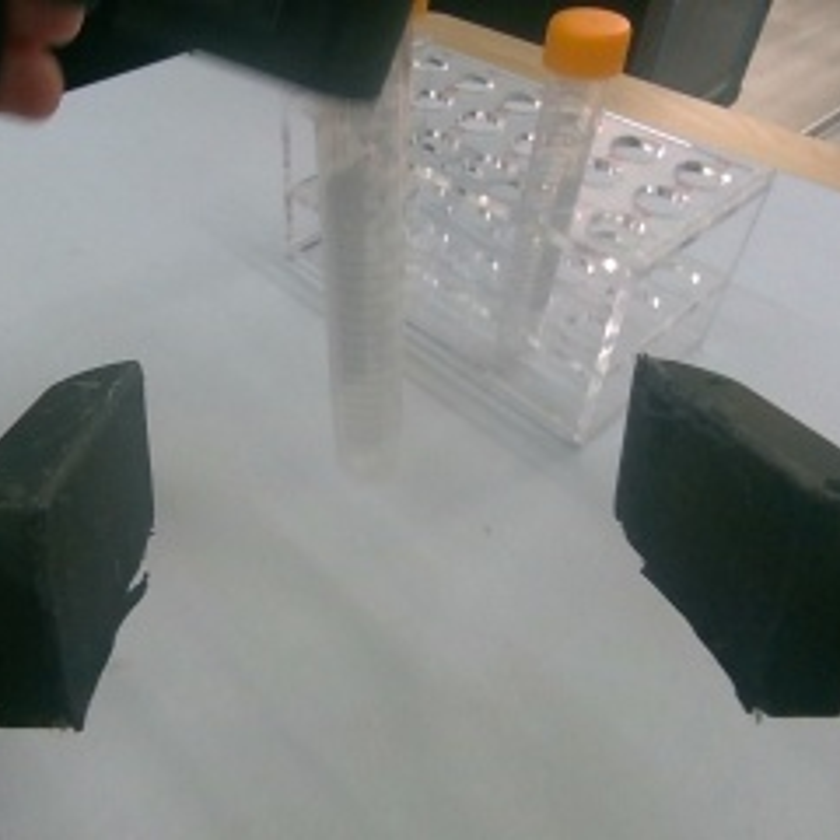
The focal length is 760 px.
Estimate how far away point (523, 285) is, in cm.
24.5
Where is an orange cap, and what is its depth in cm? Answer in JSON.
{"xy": [586, 40], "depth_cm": 19.0}
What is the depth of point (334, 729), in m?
0.189
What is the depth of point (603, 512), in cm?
23.6
